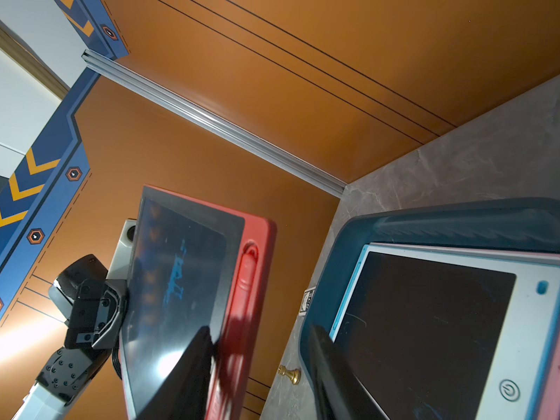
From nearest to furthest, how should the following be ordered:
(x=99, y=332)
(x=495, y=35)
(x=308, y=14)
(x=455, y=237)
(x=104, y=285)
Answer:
(x=99, y=332)
(x=104, y=285)
(x=455, y=237)
(x=495, y=35)
(x=308, y=14)

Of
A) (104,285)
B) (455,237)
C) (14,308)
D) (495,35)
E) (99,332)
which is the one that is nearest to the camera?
(99,332)

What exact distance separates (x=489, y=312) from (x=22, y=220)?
1019mm

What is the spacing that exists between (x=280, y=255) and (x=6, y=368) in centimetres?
80.8

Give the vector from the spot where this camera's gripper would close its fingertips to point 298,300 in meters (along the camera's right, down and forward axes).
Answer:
(0.064, 0.222, 0.674)

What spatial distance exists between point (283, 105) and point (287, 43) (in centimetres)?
16.4

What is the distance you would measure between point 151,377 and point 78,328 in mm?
179

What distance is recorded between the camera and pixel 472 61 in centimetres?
33.2

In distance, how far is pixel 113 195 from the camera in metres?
0.690

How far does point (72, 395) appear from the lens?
299 mm

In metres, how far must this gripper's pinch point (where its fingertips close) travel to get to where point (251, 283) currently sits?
0.031

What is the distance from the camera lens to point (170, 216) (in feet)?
0.540

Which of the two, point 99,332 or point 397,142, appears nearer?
point 99,332

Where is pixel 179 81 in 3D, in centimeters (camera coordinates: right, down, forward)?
(-29.6, -35.1, 66.1)

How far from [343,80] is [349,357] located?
0.434 m

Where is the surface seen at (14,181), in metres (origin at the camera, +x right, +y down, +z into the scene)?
(-0.787, -0.077, 0.634)

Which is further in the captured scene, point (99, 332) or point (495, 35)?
point (495, 35)

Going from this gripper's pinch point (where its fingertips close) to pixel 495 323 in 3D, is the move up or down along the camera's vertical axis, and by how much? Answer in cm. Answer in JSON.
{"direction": "down", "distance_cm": 3.9}

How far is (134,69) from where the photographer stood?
70.1 cm

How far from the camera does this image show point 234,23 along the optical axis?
42.2 centimetres

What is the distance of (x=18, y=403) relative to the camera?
584 millimetres

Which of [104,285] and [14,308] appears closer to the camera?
[104,285]

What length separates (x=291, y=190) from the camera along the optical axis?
2.670ft

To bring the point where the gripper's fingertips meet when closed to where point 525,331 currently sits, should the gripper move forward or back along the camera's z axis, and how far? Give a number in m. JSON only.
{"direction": "forward", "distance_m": 0.097}

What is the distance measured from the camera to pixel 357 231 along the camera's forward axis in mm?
453

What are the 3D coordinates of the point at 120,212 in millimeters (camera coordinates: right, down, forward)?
(-494, 6, 690)

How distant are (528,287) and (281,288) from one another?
0.621 metres
